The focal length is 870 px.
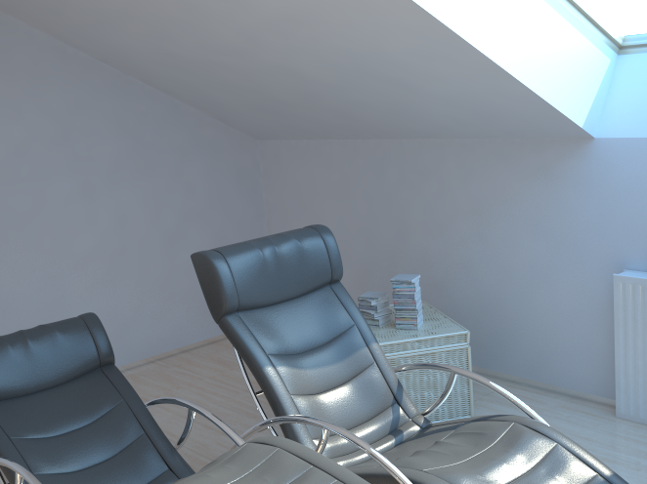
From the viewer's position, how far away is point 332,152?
6.22 metres

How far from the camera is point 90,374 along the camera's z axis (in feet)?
12.9

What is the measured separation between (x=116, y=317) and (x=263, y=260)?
256cm

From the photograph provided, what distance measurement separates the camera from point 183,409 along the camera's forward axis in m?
5.36

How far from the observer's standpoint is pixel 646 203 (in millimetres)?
4575

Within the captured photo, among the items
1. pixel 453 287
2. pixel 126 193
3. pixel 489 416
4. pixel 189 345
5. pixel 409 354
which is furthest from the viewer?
pixel 189 345

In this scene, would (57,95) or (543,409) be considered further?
(57,95)

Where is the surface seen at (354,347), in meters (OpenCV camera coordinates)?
(0.14, 0.48, 3.98)

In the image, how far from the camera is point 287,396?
363 centimetres

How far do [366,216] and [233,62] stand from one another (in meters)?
1.56

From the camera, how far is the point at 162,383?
19.2ft

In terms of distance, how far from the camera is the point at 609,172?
469cm

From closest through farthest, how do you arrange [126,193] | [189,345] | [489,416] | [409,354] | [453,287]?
[489,416], [409,354], [453,287], [126,193], [189,345]

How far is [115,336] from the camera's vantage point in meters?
6.10

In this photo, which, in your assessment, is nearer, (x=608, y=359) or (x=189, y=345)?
(x=608, y=359)

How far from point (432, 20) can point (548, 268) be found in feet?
6.21

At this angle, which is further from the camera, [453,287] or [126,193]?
[126,193]

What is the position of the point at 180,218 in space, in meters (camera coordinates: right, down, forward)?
(-1.06, -0.18, 6.39)

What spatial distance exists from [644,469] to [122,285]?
3.59 meters

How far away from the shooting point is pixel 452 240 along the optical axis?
18.3 feet

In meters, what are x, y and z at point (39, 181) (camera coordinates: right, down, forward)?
(-1.87, -0.40, 5.61)

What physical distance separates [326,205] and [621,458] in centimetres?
282

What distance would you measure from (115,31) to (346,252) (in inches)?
89.7
